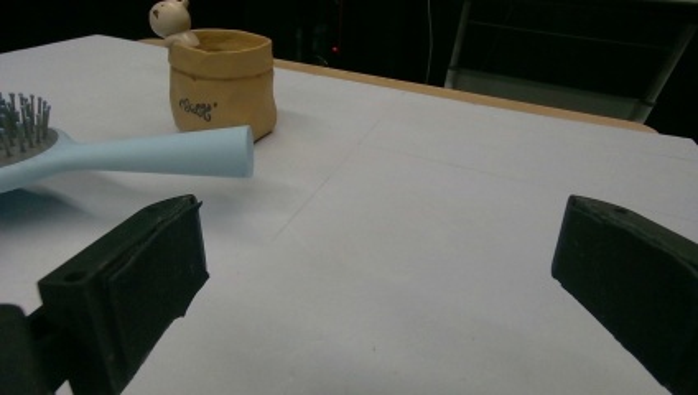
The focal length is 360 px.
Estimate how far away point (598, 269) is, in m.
0.079
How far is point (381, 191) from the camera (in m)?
0.250
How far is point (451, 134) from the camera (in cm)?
33.1
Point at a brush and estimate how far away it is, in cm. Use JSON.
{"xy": [40, 152], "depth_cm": 19.3}
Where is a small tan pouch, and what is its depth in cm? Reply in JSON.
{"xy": [221, 71], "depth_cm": 25.0}
